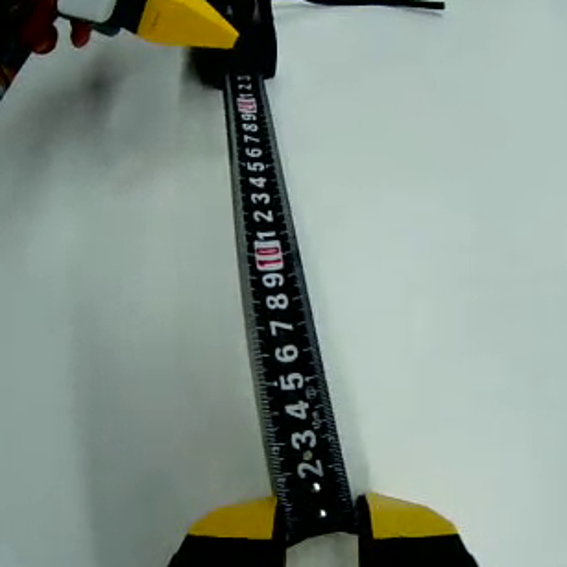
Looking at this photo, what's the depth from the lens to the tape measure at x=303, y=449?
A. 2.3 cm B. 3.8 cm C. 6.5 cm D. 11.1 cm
D
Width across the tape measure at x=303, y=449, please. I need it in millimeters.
21 mm
